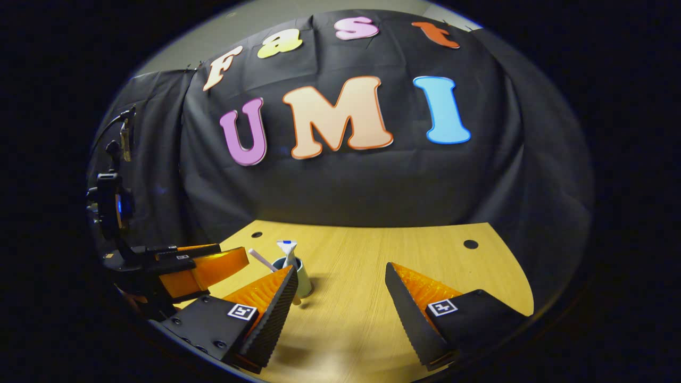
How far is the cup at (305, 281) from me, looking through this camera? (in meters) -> 0.34 m
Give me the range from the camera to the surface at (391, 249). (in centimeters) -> 48 cm
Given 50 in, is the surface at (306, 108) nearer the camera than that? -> Yep
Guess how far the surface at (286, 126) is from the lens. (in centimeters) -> 56 cm
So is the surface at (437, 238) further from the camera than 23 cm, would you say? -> Yep
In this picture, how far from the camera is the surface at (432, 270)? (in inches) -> 14 in
